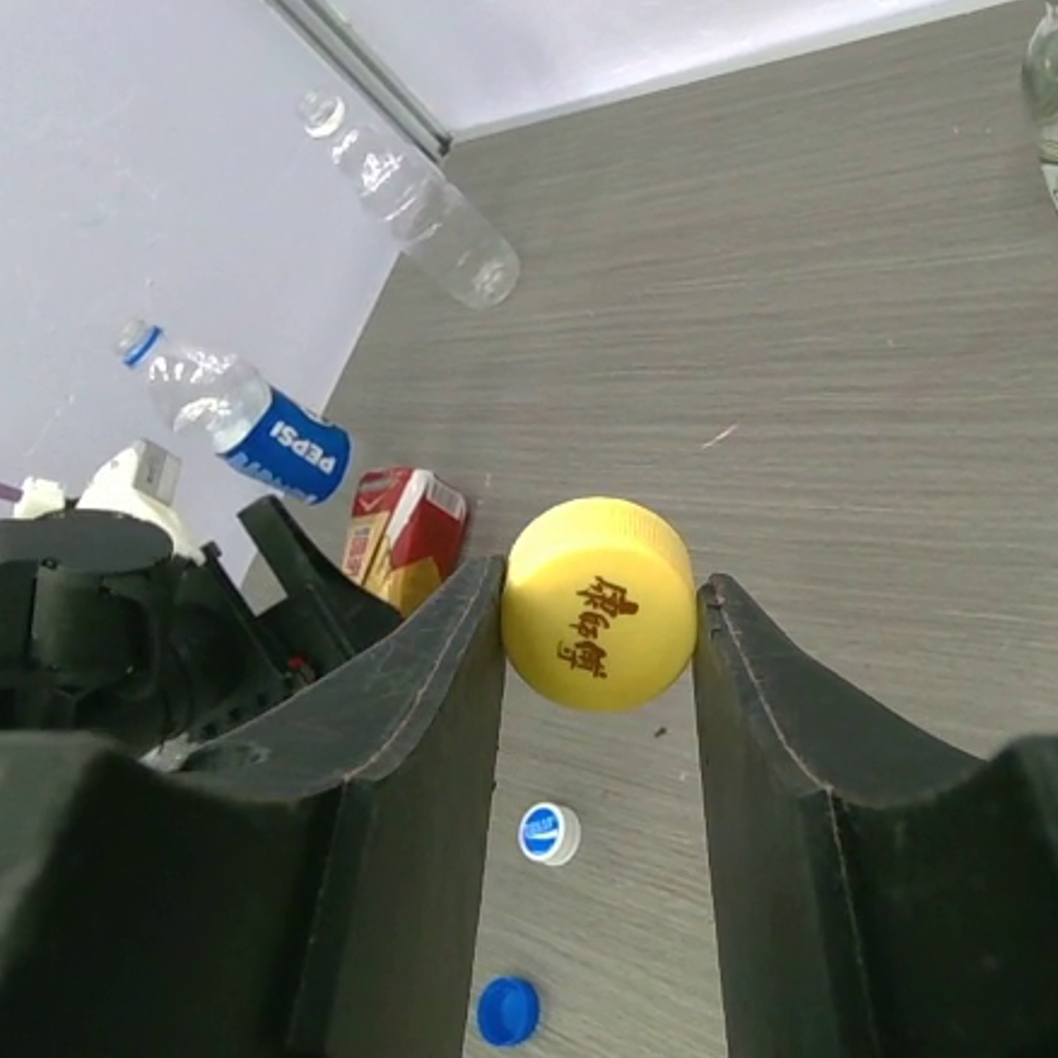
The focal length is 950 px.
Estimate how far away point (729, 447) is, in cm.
56.6
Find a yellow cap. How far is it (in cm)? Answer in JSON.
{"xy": [598, 618], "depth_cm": 13.3}
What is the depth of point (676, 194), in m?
0.708
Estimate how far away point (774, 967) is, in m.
0.077
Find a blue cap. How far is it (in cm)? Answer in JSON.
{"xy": [507, 1003], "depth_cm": 46.7}
